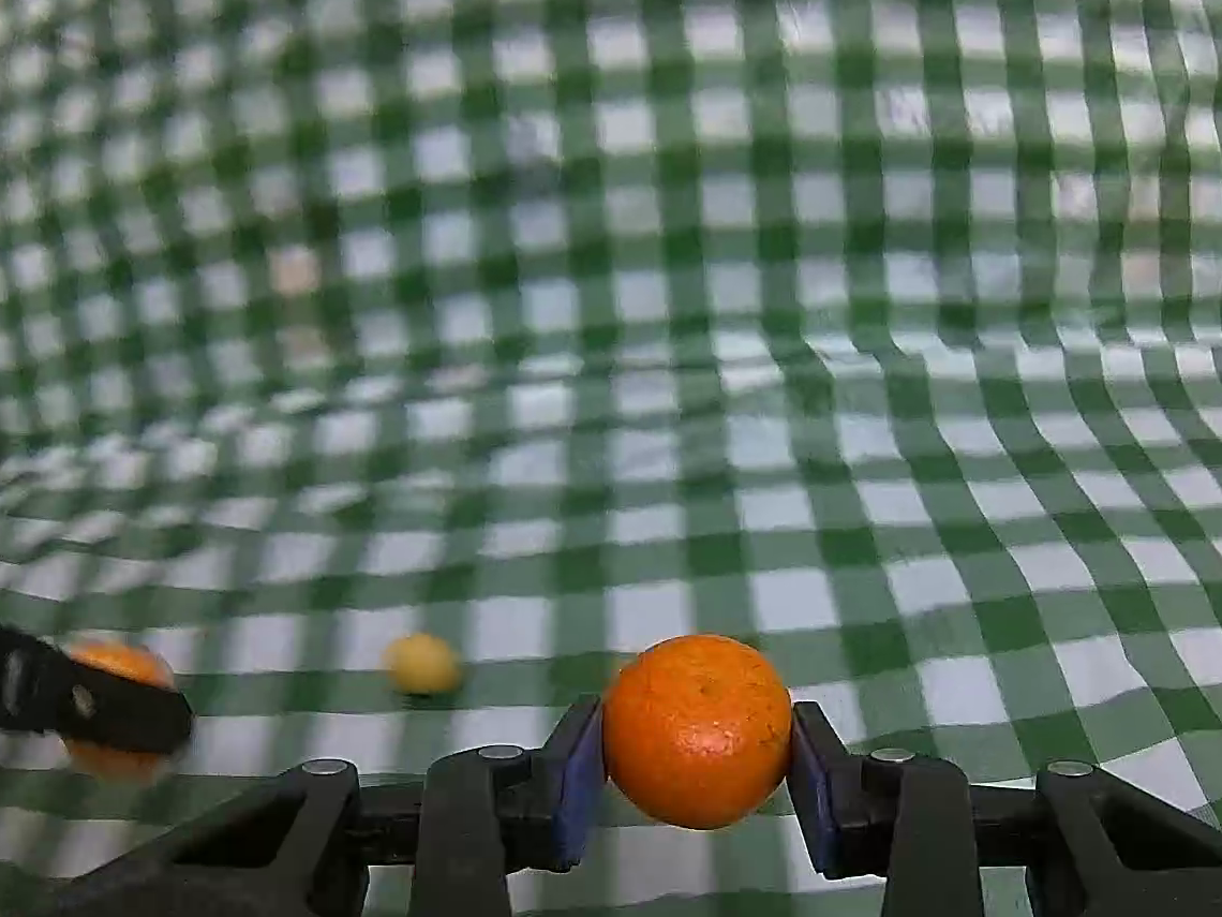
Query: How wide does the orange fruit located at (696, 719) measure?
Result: Side to side, the width of the orange fruit located at (696, 719) is about 29 millimetres.
